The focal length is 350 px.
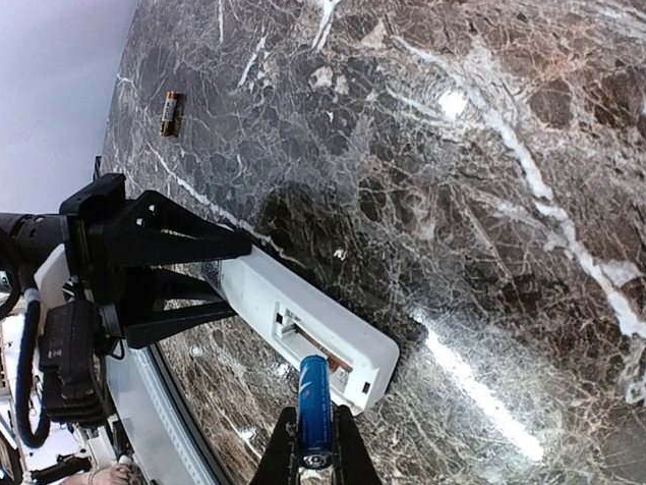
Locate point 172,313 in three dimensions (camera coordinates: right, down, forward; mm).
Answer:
(-91, 43, 195)

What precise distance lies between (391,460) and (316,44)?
0.218 meters

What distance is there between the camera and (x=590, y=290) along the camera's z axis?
9.1 centimetres

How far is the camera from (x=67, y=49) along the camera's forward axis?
416mm

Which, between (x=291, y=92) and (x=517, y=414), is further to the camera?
(x=291, y=92)

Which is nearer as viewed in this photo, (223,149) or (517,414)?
(517,414)

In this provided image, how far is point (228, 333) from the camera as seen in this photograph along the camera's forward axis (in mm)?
246

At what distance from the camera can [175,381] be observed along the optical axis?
0.342 m

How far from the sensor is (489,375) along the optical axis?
11.7 centimetres

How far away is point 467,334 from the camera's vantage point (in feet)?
0.405

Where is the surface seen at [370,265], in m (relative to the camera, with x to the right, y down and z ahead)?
(0.021, 0.010, 0.154)

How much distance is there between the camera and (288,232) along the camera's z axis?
190 mm

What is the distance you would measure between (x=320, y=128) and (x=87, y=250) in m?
0.139

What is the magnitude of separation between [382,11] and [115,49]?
55.6 cm

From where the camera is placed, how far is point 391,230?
145 mm

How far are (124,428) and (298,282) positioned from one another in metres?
0.774

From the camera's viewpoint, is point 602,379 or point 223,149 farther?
point 223,149

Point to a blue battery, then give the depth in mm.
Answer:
[314, 390], 101 mm
